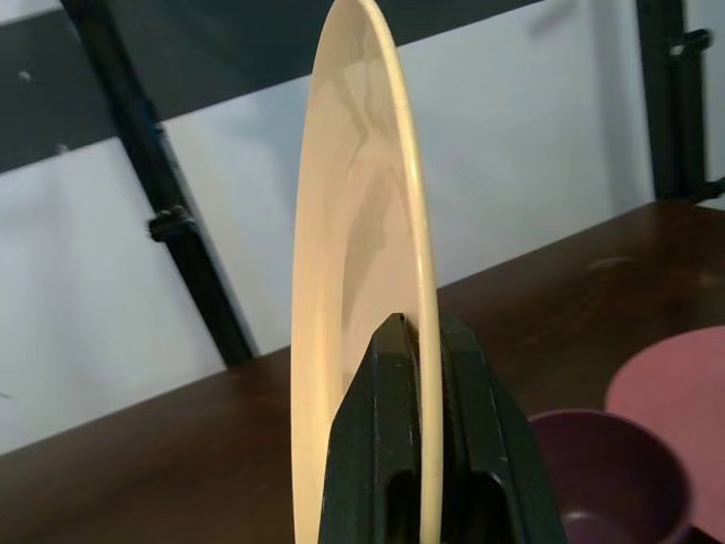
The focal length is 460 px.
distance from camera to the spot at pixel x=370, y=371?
82 mm.
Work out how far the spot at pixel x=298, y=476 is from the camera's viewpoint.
214 mm.
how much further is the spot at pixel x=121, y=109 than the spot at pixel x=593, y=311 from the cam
120 mm.
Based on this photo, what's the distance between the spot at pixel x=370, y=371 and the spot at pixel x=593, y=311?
475 mm.
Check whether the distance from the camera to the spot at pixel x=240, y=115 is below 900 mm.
Yep.
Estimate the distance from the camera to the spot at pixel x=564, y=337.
461 mm.
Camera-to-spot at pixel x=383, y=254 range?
146 mm.
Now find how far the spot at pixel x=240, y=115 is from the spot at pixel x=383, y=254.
607 mm.
